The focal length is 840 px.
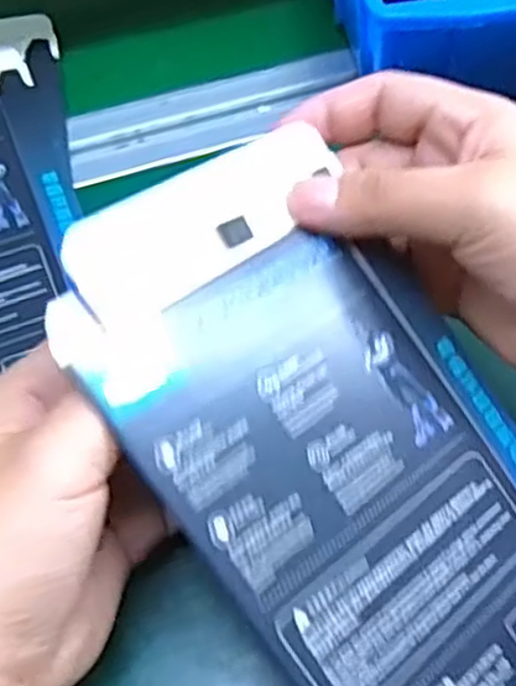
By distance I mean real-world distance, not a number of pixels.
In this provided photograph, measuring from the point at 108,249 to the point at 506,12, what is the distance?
20.5 cm

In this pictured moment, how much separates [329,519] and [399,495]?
2.4 centimetres

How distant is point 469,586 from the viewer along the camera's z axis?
24.5 cm

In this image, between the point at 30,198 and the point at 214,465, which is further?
the point at 30,198

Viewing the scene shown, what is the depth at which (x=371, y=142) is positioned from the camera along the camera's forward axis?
0.288 metres

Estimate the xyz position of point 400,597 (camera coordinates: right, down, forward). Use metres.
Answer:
(0.041, 0.074, 0.237)

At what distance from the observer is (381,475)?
24.6 cm

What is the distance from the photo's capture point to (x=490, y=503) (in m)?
0.256

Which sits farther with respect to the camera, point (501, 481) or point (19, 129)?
point (19, 129)

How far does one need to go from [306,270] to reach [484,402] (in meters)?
0.073

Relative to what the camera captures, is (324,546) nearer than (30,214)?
Yes

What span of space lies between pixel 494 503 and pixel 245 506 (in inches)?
3.25

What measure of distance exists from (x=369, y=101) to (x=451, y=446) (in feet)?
0.381

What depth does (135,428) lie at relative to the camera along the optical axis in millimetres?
228

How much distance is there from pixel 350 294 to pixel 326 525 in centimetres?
7.3

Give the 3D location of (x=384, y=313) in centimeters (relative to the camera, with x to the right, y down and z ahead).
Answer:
(4.1, -0.9, 26.5)

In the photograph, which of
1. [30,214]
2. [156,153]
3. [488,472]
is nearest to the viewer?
[488,472]

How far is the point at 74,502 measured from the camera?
22.0 centimetres

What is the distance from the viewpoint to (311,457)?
241 mm

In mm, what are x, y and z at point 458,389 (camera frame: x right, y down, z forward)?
(65, 15, 265)

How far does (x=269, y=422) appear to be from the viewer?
24.0 centimetres

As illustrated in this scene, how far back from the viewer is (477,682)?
0.777 ft

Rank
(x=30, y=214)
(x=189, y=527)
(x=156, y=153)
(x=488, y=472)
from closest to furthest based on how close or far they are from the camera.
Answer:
(x=189, y=527)
(x=488, y=472)
(x=30, y=214)
(x=156, y=153)
